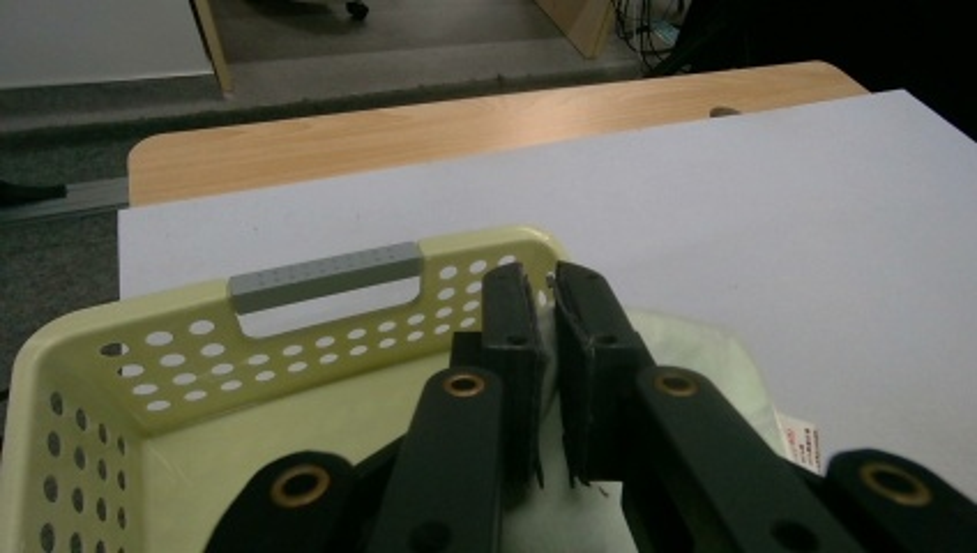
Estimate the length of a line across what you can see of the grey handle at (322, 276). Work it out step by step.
Physical span ≈ 7.8 cm
Opposite edges: (230, 297), (422, 255)
Apparent span = √((422 - 230)² + (297 - 255)²) = 197 px
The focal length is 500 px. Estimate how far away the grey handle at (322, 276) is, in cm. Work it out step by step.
Distance from the camera = focal length · physical span / apparent span = 500 · 7.8 / 197 = 19.8 cm
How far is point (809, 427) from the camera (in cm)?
29.8
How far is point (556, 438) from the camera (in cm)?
9.2
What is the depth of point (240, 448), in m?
0.236
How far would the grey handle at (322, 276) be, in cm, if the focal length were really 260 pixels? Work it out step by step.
Distance from the camera = focal length · physical span / apparent span = 260 · 7.8 / 197 = 10.3 cm
